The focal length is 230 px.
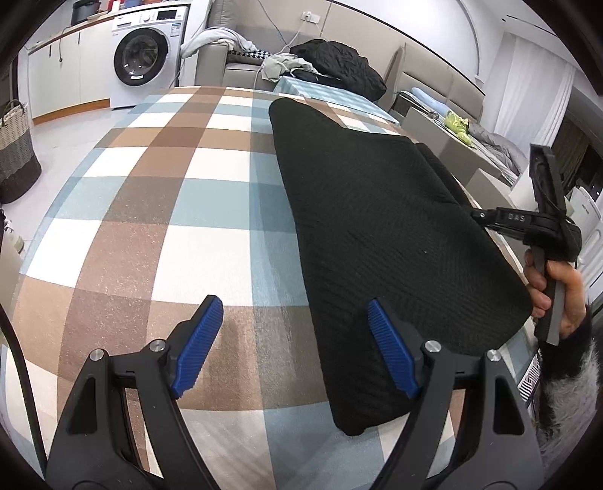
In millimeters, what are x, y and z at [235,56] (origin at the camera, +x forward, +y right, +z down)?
(1438, -470, -1473)

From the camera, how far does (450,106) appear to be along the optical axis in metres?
2.660

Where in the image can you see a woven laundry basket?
(15,151)

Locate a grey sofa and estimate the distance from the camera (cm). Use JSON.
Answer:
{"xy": [241, 57], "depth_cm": 145.8}

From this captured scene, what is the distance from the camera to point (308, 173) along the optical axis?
228 mm

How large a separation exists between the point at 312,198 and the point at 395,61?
3472mm

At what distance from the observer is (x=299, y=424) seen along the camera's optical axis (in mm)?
104

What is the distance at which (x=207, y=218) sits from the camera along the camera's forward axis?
193mm

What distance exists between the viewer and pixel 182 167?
0.233m

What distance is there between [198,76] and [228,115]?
1.576m

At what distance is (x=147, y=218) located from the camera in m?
0.175

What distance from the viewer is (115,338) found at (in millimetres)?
105

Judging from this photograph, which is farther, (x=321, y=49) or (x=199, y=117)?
(x=321, y=49)

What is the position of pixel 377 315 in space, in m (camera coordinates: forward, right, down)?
(0.108, 0.043, 0.039)

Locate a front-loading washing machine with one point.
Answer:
[145, 57]

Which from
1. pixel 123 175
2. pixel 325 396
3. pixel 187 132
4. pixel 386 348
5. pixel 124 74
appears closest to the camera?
pixel 386 348

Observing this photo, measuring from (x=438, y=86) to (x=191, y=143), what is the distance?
384.8 centimetres

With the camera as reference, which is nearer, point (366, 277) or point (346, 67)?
point (366, 277)

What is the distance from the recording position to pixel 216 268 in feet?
0.535

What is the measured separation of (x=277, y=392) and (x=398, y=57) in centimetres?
361.1

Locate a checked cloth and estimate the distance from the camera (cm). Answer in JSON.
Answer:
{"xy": [151, 211], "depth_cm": 18.1}
